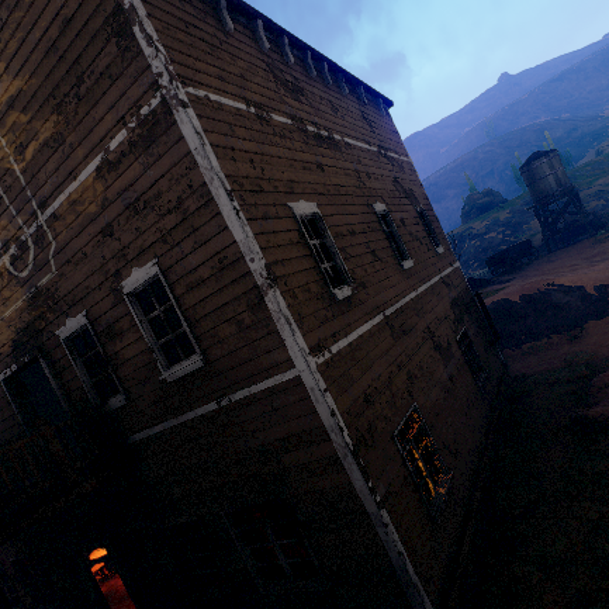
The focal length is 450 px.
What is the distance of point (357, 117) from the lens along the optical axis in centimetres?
1287

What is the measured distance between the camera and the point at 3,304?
8.76 meters

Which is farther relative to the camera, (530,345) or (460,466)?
(530,345)

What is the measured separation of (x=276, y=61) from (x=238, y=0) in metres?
1.32

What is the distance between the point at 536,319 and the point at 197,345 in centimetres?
1865

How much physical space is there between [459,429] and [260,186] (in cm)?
662

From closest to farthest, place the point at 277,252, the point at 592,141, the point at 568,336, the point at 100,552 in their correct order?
the point at 277,252 → the point at 100,552 → the point at 568,336 → the point at 592,141

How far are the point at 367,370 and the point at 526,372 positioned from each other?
1293cm

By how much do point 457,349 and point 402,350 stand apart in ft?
12.9

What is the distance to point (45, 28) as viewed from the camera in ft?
22.3

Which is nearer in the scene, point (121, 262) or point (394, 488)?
point (394, 488)

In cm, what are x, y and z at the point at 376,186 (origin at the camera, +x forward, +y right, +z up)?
(1166, 181, 292)

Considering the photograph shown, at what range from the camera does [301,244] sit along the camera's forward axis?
7142mm

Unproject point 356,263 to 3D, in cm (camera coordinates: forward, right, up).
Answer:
(860, 98, 73)

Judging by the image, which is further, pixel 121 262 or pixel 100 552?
pixel 100 552

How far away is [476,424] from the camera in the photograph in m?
10.7

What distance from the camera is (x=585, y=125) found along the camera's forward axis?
237 feet

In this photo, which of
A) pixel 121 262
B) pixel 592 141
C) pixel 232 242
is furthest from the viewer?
pixel 592 141

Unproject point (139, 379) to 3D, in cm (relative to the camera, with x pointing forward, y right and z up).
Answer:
(738, -273, -126)

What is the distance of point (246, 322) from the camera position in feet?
20.2

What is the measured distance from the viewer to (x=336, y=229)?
850 cm

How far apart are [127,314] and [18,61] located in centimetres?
412

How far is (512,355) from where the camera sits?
20.2 m
